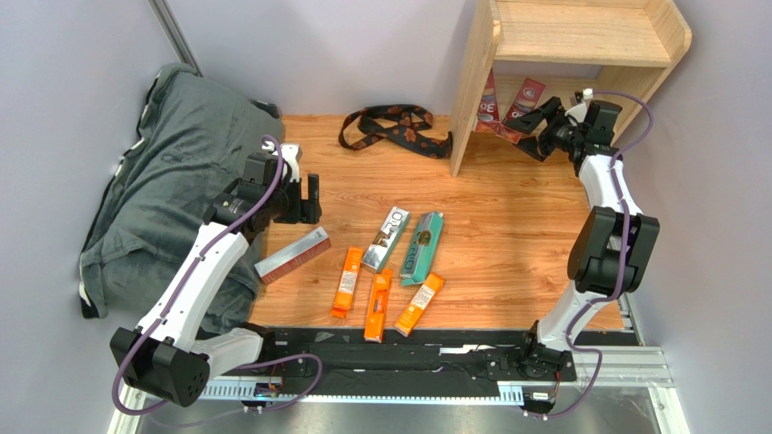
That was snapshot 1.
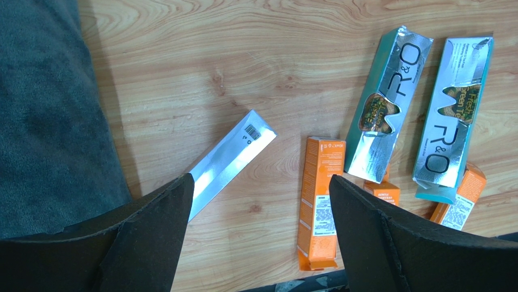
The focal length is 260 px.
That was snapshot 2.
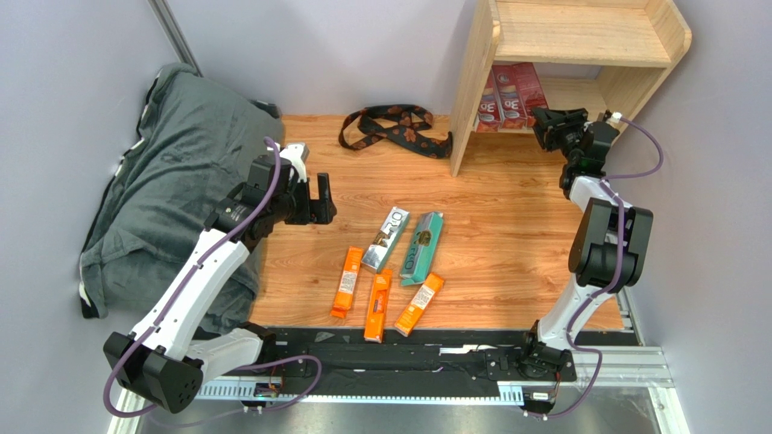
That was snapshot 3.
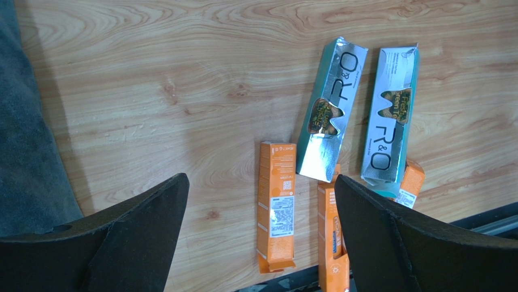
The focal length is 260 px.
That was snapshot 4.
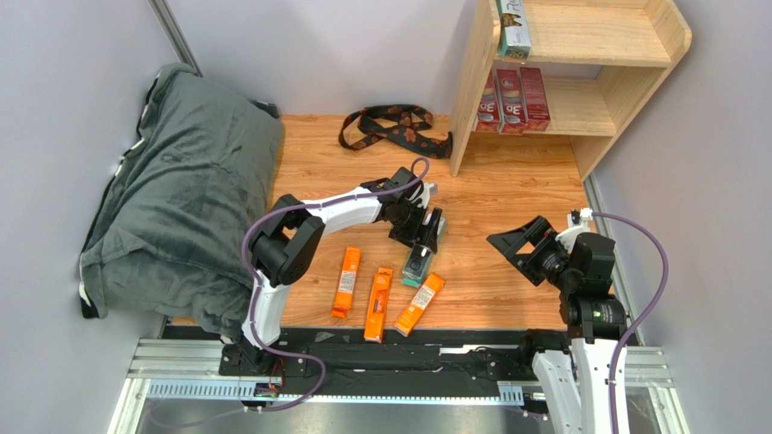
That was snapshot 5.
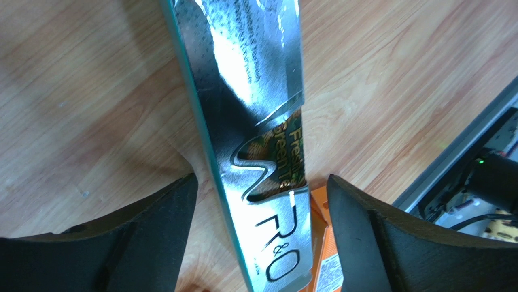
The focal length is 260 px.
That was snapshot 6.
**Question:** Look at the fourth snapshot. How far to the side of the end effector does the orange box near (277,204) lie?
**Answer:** right by 0.7 inches

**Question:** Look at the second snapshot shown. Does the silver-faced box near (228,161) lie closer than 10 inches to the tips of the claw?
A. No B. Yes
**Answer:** B

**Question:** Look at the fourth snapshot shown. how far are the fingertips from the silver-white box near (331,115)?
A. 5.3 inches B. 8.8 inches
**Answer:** B

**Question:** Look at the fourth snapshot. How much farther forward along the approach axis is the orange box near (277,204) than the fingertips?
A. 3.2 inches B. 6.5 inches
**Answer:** A

